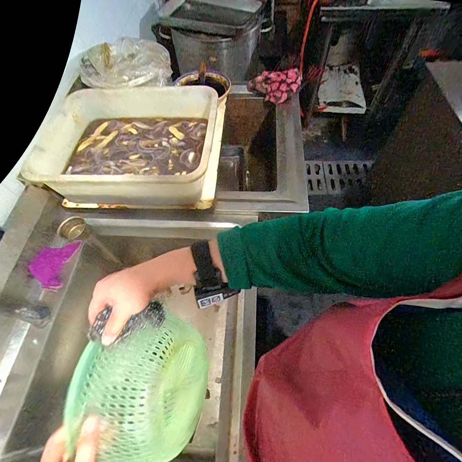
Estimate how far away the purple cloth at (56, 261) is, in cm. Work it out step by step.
Edges: (74, 241), (50, 290)
Real span ≈ 14.0 cm
Apparent span = √((74 − 50)² + (290 − 241)²) = 55 px
Focal length ≈ 260 px
Depth = focal length × real span ÷ apparent span = 260 × 14.0 ÷ 55 = 66.2 cm
